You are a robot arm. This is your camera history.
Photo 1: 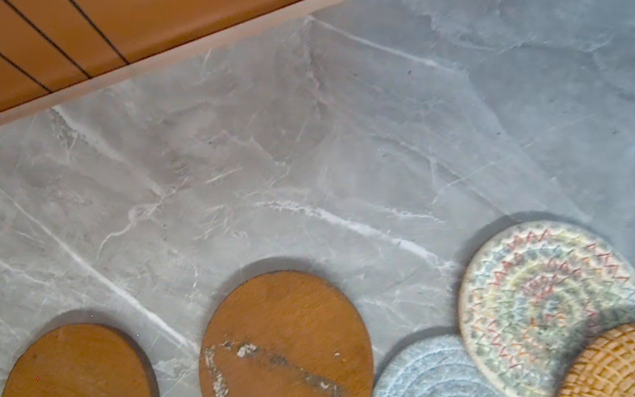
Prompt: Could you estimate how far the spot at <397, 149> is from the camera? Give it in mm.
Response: 295 millimetres.

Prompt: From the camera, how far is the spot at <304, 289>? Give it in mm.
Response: 267 millimetres.

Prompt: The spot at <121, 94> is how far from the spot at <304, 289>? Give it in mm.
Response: 204 millimetres.

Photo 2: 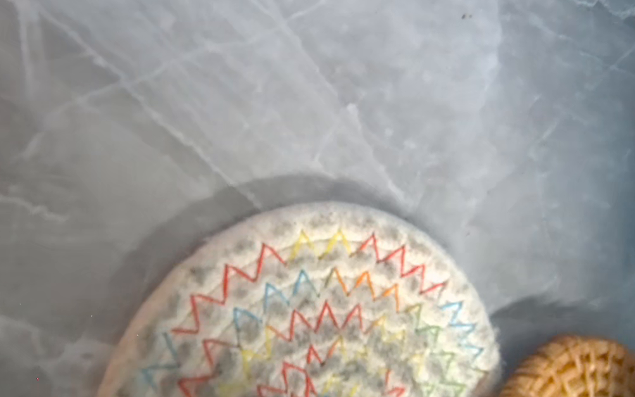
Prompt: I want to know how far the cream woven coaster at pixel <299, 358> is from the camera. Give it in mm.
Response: 95 millimetres.

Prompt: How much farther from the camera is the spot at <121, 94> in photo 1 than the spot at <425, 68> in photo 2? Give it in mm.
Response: 207 millimetres.

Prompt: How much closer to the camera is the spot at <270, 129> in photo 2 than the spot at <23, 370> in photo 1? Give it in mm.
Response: 167 millimetres.

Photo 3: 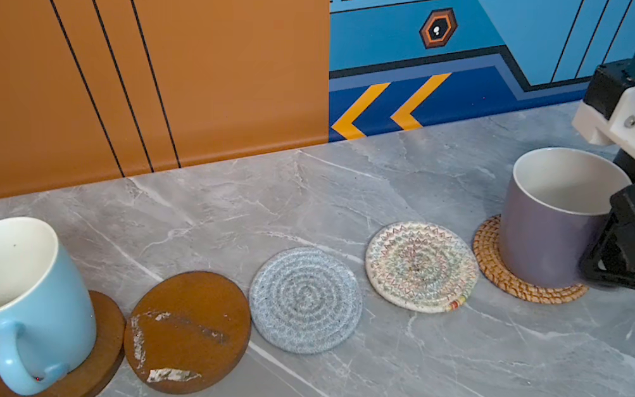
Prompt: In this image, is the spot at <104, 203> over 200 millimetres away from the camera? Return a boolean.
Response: True

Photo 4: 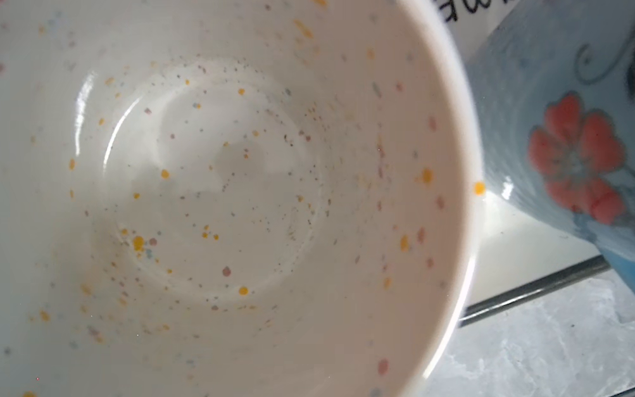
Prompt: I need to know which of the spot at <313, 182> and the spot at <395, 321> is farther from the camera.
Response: The spot at <313, 182>.

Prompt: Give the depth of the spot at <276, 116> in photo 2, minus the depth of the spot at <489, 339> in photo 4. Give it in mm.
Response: -72 millimetres.

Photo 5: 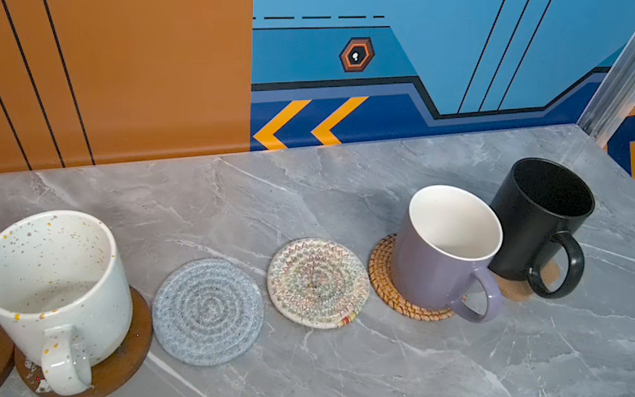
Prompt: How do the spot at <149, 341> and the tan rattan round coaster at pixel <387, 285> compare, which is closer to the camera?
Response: The spot at <149, 341>.

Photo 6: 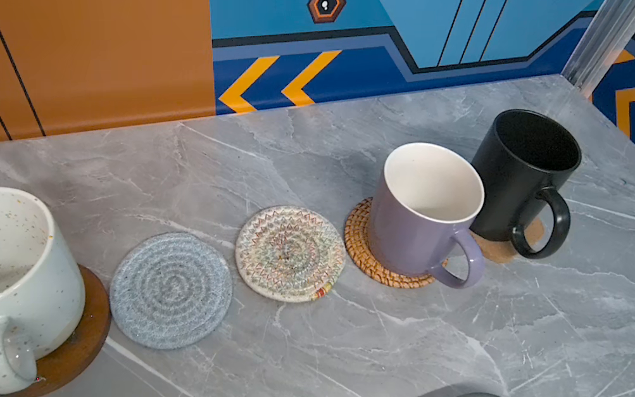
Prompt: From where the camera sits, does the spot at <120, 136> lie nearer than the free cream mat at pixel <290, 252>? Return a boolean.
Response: False

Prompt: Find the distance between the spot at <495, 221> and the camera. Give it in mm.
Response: 434 millimetres.

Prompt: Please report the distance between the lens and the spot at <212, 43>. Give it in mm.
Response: 493 millimetres.

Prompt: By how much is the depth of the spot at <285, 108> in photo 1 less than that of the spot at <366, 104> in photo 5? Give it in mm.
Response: 300 millimetres.

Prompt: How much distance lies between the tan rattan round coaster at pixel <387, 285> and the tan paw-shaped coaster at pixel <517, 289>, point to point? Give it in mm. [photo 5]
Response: 145 millimetres.

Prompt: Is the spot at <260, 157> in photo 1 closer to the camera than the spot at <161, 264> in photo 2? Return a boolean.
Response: False

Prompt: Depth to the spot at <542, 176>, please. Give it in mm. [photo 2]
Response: 139 millimetres.

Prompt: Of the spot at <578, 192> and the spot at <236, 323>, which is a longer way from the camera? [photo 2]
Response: The spot at <578, 192>.

